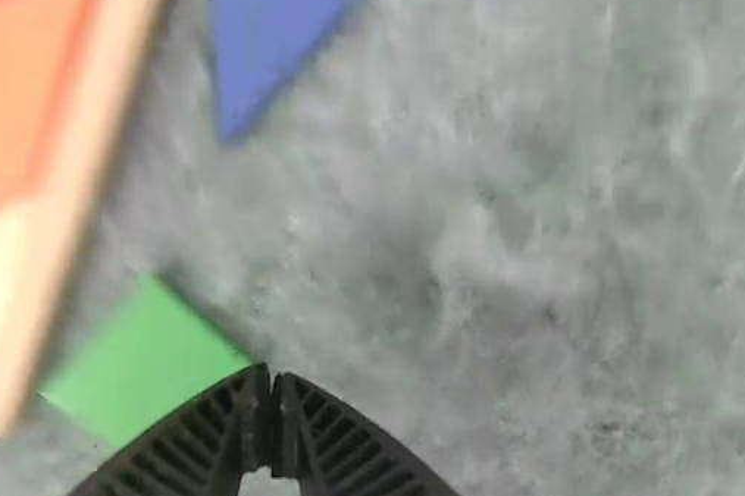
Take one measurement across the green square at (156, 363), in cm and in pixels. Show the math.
Actual size ≈ 3.4 cm
Edges: (94, 434), (199, 316)
Size in pixels = √((199 − 94)² + (434 − 316)²) = 158 px
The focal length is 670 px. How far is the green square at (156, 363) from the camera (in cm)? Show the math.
Depth = focal length × actual size / size in pixels = 670 × 3.4 / 158 = 14.4 cm
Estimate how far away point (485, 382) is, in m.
0.162
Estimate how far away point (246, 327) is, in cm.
15.7
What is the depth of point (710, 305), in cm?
16.4
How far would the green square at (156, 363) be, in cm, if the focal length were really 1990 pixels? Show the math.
Depth = focal length × actual size / size in pixels = 1990 × 3.4 / 158 = 42.8 cm
